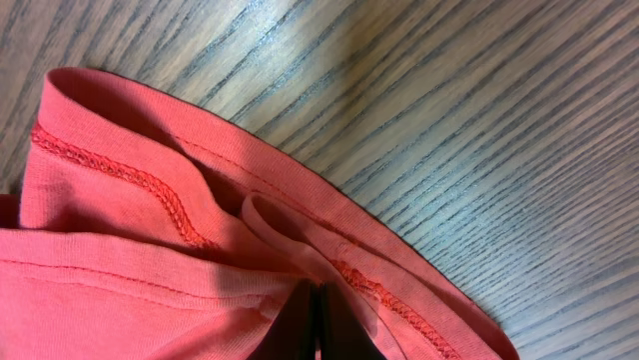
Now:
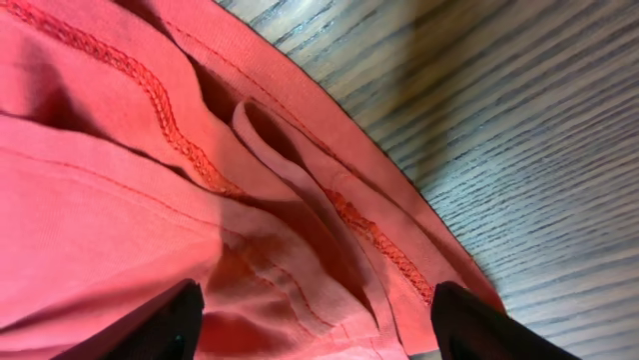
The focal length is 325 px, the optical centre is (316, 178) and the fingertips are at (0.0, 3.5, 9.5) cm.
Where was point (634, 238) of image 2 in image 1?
[616, 264]
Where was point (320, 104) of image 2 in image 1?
[318, 188]
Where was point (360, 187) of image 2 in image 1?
[362, 254]
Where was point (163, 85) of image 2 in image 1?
[172, 189]
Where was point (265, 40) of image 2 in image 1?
[264, 141]
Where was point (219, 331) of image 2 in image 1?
out of view
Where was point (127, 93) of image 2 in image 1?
[139, 200]
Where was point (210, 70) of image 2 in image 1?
[216, 171]
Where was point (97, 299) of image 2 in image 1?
out of view
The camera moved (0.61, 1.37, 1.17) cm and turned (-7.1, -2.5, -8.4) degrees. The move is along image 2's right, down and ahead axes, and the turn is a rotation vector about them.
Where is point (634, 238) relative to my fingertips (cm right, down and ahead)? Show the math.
In image 1: (616, 264)
Lens distortion: small
Without the rotation = (616, 264) rotated by (7.1, 2.5, 8.4) degrees = (619, 269)
Parallax in y = 269 - 238 = 31 px
Pixels from centre = 269 - 178 = 91 px
Depth = (focal length · move down - pixels from centre · move ahead) / parallax = (325 · 1.37 - 91 · 1.17) / 31 = (445.25 - 106.47) / 31 = 338.78 / 31 = 10.9 cm
Right of the camera = (x - centre x) · depth / focal length = (634 - 316) · 10.9 / 325 = 10.7 cm
Down from the camera = (y - centre y) · depth / focal length = (238 - 178) · 10.9 / 325 = 2.0 cm
From the fingertips = (right, down, depth) - fingertips = (10.7, 2.0, 10.9) - (0.0, 3.5, 9.5) = (10.7, -1.5, 1.4) cm
Between the fingers? no
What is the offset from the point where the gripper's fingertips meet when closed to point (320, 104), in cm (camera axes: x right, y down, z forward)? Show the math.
In image 1: (318, 188)
Lens distortion: small
Without the rotation = (318, 188) rotated by (7.1, 2.5, 8.4) degrees = (334, 149)
Parallax in y = 149 - 104 = 45 px
Pixels from centre = 149 - 178 = -29 px
Depth = (focal length · move down - pixels from centre · move ahead) / parallax = (325 · 1.37 - (-29) · 1.17) / 45 = (445.25 - (-33.93)) / 45 = 479.18 / 45 = 10.6 cm
Right of the camera = (x - centre x) · depth / focal length = (320 - 316) · 10.6 / 325 = 0.1 cm
Down from the camera = (y - centre y) · depth / focal length = (104 - 178) · 10.6 / 325 = -2.4 cm
From the fingertips = (right, down, depth) - fingertips = (0.1, -2.4, 10.6) - (0.0, 3.5, 9.5) = (0.1, -5.9, 1.1) cm
Between the fingers? no
